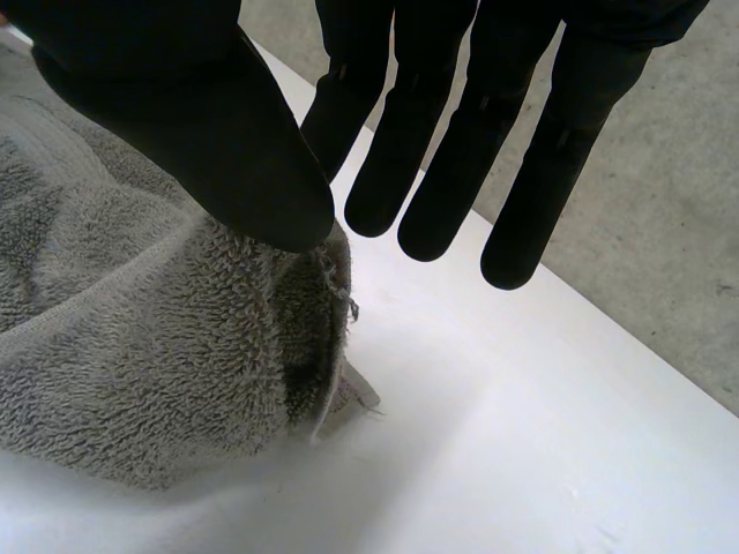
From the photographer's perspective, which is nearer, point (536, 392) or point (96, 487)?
point (96, 487)

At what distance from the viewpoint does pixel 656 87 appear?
0.514 m

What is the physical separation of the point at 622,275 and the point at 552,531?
416 mm

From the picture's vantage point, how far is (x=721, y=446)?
443 mm

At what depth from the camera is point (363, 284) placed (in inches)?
13.86

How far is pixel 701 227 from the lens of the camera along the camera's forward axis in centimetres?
51.5

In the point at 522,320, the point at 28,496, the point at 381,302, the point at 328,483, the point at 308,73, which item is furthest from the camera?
the point at 308,73

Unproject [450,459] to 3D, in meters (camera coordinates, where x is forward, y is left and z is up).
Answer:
(0.250, -0.047, -0.103)

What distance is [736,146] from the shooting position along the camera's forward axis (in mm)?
485

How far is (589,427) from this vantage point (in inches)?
13.74

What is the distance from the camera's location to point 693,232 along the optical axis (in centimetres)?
52.0

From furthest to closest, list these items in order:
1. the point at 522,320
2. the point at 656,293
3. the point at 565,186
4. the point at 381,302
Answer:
the point at 656,293 > the point at 522,320 > the point at 381,302 > the point at 565,186

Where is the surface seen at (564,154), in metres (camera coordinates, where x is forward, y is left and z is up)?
(0.119, -0.052, 0.031)

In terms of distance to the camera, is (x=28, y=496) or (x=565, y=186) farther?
(x=28, y=496)

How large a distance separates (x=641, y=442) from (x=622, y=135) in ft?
1.177

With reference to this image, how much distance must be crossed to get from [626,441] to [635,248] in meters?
0.285

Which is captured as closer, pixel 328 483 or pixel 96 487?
pixel 96 487

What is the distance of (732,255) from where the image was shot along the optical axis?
1.654 ft

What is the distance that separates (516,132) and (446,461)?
49.1 centimetres

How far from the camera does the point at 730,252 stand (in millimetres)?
505

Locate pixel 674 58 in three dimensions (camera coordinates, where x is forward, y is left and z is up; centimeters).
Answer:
(49.9, -34.3, 23.9)

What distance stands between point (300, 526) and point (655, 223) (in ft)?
1.774

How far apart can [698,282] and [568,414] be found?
1.019 ft
